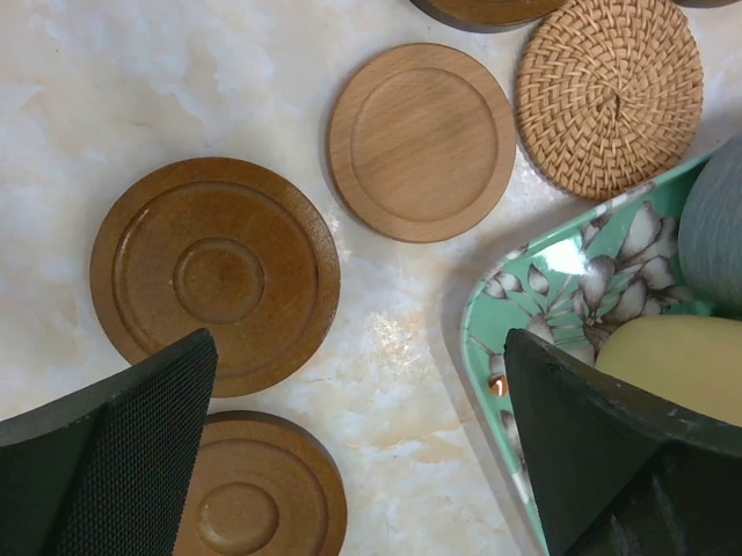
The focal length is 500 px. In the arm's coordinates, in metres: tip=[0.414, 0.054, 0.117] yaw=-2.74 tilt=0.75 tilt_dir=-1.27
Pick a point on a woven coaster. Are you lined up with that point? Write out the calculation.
Woven coaster: at (609, 87)
Going straight down, the gripper lands at: (341, 296)
Gap right in the picture ≈ 0.129 m
Gap up in the picture ≈ 0.099 m
Picture right, in the arm's axes = (cos(yaw), sin(yaw)) = (cos(-2.74), sin(-2.74)) = (-0.920, -0.391)
Picture up, in the arm's axes = (-sin(yaw), cos(yaw)) = (0.391, -0.920)
Move = gap right · picture right + gap up · picture up = 0.129 · (-0.920, -0.391) + 0.099 · (0.391, -0.920) = (-0.080, -0.142) m
Target = tip + move = (0.414, 0.054) + (-0.080, -0.142) = (0.334, -0.088) m
Distance to move = √((-0.080)² + (-0.142)²) = 0.163 m
Lined up (within 0.02 m)? 0.163 ≥ 0.02, so no
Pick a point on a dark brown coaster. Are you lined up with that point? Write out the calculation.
Dark brown coaster: at (263, 506)
Going straight down, the gripper lands at: (341, 296)
Gap right in the picture ≈ -0.039 m
Gap up in the picture ≈ -0.109 m
Picture right, in the arm's axes = (cos(yaw), sin(yaw)) = (cos(-2.74), sin(-2.74)) = (-0.920, -0.391)
Picture up, in the arm's axes = (-sin(yaw), cos(yaw)) = (0.391, -0.920)
Move = gap right · picture right + gap up · picture up = -0.039 · (-0.920, -0.391) + (-0.109) · (0.391, -0.920) = (-0.007, 0.116) m
Target = tip + move = (0.414, 0.054) + (-0.007, 0.116) = (0.407, 0.170) m
Distance to move = √((-0.007)² + 0.116²) = 0.116 m
Lined up (within 0.02 m)? 0.116 ≥ 0.02, so no
